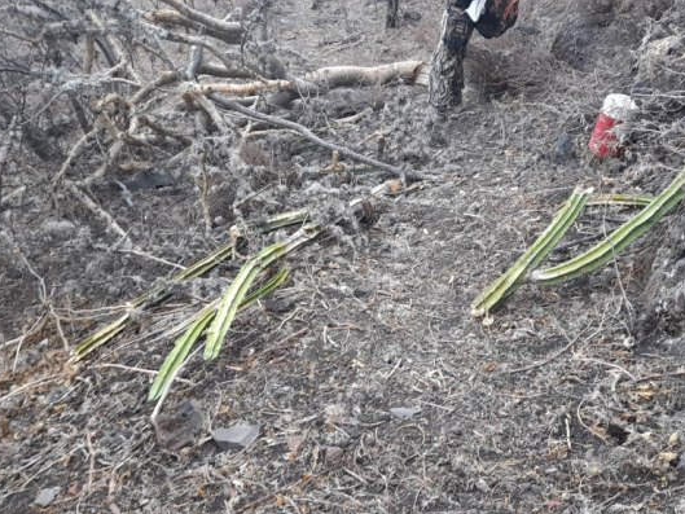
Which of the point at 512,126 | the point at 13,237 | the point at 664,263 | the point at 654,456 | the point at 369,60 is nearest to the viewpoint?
the point at 654,456

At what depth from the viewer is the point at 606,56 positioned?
4.62m

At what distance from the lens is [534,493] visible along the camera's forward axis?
2.06m

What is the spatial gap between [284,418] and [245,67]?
308 centimetres

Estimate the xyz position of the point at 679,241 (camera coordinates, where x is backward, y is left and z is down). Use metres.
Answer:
(-2.51, -1.29, -0.06)

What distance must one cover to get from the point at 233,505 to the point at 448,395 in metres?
0.85

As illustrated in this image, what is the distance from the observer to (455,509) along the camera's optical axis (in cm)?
208

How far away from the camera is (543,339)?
265cm

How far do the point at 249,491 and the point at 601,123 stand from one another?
104 inches

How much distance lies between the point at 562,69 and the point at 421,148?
130 centimetres

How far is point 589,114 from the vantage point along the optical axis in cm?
401

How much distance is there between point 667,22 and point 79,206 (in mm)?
3804

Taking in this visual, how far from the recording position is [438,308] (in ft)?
9.81

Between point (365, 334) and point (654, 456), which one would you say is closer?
point (654, 456)

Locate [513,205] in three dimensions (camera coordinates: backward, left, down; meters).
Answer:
(-3.63, -0.93, -0.28)

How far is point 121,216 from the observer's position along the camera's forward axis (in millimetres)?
4346

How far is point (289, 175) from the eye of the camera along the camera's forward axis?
429cm

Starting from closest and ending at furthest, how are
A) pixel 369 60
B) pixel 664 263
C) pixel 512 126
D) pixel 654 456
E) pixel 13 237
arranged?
1. pixel 654 456
2. pixel 664 263
3. pixel 13 237
4. pixel 512 126
5. pixel 369 60

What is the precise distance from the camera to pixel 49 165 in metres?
4.51

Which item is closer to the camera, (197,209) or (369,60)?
(197,209)

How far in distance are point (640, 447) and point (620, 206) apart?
1.43m

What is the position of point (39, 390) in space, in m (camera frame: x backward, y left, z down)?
(-3.05, 1.32, 0.58)

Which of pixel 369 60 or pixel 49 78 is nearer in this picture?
pixel 49 78
